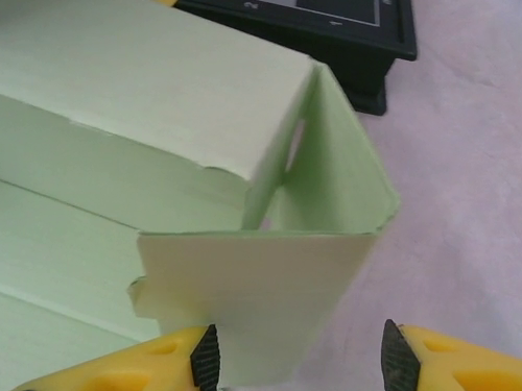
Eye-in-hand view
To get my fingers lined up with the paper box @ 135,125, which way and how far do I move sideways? It's 0.029 m to the left.
